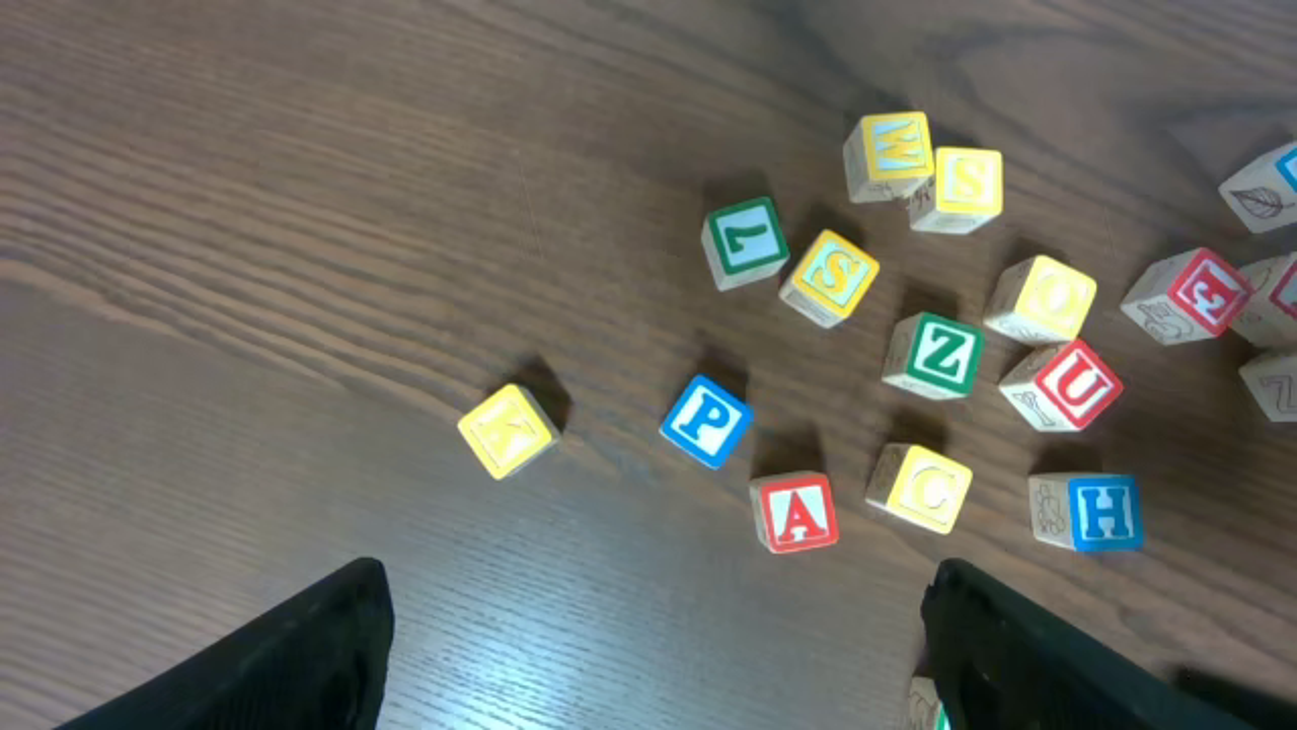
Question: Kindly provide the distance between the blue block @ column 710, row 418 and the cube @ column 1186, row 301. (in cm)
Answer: My estimate is 21.8 centimetres.

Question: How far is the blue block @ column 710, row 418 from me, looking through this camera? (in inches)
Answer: Its depth is about 11.0 inches.

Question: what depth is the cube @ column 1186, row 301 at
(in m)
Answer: It's 0.288 metres away.

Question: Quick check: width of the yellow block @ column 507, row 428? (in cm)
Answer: 3.2 centimetres wide.

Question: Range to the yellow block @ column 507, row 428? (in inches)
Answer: Roughly 11.0 inches from the viewpoint.

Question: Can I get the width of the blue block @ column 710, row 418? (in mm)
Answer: About 31 millimetres across.

